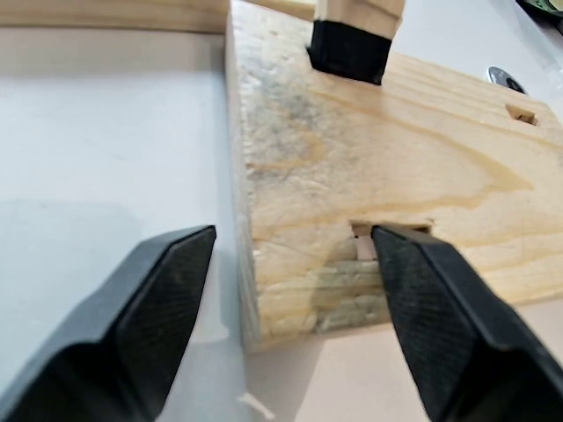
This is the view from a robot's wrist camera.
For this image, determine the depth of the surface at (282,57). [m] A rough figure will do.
About 0.12 m.
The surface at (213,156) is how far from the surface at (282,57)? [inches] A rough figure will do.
I'd say 2 in.
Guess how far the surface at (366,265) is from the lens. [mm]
I'd estimate 97 mm.
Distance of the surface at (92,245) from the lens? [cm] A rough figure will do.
9 cm.
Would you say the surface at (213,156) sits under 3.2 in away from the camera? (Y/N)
N
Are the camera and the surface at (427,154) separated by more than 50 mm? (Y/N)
Y
